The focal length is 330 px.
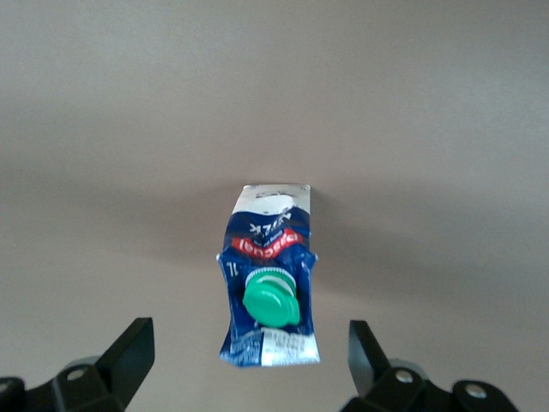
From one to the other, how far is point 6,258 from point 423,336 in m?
0.547

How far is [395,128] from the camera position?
13.92 inches

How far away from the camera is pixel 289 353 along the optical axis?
0.673 feet

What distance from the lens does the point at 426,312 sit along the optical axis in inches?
16.43

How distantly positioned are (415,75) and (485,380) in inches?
16.05

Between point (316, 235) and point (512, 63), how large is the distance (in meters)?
0.267

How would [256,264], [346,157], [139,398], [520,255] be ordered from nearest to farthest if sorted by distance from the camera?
[256,264], [346,157], [520,255], [139,398]

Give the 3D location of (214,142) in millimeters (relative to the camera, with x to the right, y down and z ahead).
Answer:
(-68, -72, 366)

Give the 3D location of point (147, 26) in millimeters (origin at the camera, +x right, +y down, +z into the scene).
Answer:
(-131, -185, 335)

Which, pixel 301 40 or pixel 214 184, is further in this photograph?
pixel 214 184

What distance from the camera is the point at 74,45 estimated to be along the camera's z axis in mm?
344

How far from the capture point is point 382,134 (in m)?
0.356

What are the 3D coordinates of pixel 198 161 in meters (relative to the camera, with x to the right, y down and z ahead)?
(-0.088, -0.051, 0.374)

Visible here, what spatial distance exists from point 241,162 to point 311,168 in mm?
79

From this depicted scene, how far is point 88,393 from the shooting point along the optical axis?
0.322 feet

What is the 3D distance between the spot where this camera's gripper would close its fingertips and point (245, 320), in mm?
45

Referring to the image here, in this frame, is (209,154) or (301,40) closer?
(301,40)

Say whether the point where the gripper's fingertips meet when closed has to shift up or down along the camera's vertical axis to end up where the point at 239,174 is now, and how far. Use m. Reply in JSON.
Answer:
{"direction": "up", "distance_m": 0.097}

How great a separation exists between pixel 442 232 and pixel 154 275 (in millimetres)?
354

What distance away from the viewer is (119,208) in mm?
394

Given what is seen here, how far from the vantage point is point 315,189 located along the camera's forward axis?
1.238 ft

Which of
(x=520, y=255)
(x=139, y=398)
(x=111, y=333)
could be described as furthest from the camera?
(x=139, y=398)

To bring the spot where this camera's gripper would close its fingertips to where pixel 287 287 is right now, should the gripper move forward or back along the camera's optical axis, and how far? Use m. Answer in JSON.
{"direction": "forward", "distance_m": 0.027}

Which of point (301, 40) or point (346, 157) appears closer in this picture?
point (301, 40)

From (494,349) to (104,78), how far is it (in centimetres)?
57.5

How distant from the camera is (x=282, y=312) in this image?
0.631 ft

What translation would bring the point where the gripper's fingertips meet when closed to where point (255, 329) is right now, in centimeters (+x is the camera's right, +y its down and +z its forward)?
(-0.3, 1.7, 4.4)
